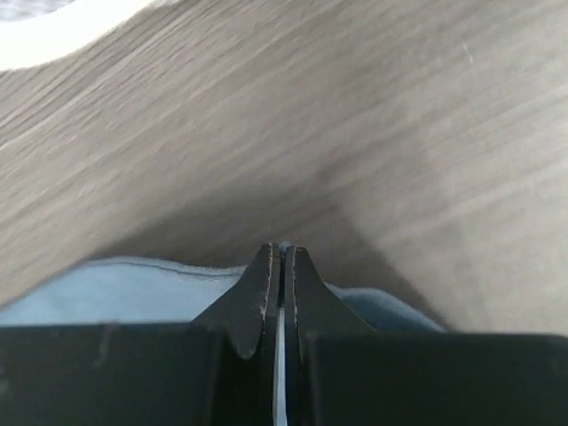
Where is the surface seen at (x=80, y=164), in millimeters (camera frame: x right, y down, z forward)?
(-103, -24, 243)

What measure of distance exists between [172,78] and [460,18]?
0.125 m

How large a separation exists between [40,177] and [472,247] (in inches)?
8.55

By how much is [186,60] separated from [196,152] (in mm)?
42

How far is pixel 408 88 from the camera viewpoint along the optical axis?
0.621 feet

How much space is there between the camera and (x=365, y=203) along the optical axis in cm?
20.7

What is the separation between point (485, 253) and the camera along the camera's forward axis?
199 millimetres

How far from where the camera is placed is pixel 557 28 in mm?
169

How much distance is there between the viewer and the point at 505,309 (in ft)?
0.665

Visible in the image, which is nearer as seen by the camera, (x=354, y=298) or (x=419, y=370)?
(x=419, y=370)

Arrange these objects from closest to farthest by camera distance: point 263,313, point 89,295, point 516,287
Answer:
point 263,313
point 516,287
point 89,295

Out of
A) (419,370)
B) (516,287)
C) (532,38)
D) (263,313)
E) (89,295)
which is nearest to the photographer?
(419,370)

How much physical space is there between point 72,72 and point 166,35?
54mm

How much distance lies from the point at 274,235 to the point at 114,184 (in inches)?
3.38

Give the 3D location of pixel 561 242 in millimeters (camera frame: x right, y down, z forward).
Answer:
(112, 12, 189)

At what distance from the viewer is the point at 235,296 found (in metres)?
0.101

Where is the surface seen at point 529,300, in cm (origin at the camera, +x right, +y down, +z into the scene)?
(10.4, 3.7, 19.9)

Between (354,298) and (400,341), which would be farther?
(354,298)

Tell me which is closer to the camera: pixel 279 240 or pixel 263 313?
pixel 263 313

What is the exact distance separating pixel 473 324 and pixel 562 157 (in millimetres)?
79

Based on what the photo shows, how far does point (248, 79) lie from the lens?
0.206 meters

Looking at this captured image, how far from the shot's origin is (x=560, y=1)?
167mm

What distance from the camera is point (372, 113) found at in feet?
0.642
